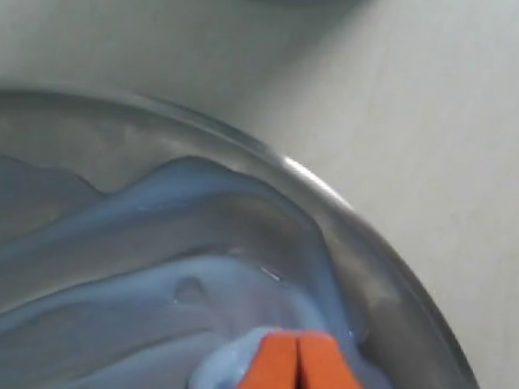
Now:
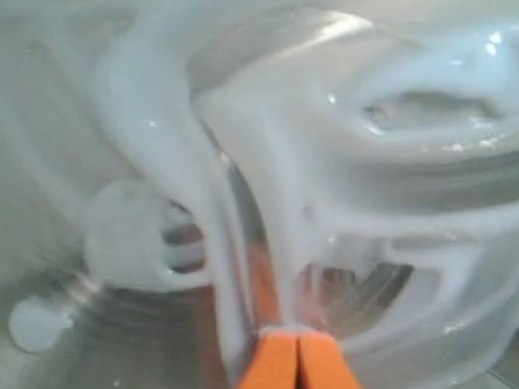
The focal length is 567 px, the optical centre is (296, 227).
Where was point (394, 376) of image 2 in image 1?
out of view
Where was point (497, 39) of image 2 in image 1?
hidden
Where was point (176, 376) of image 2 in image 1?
out of view
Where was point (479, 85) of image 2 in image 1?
out of view
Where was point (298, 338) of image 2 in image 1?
moved
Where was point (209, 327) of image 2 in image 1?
out of view
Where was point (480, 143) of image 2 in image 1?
out of view
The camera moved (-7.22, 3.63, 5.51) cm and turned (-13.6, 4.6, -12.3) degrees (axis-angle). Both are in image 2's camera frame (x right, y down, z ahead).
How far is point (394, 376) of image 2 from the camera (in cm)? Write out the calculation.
Same point in image 1: out of view, so can't triangulate
Depth ≈ 12.8 cm
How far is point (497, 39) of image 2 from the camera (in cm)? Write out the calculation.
Same point in image 1: hidden, so can't triangulate
Depth ≈ 11.4 cm
